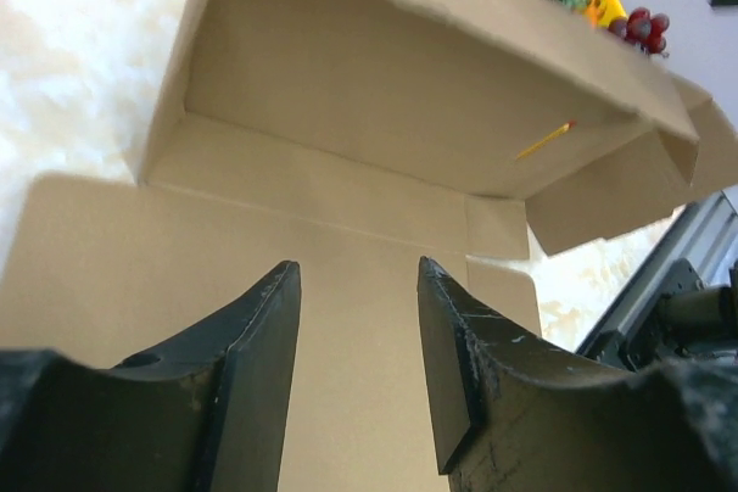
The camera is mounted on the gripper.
**Work out how far left or right the cardboard located at [363, 78] is from the claw. I need it in cm. Format: JSON Positive means right.**
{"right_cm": 0.3}

**How far past the fingertips, in the pointing direction, is the cardboard located at [363, 78]? I need it in cm. Format: JSON**
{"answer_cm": 15.5}

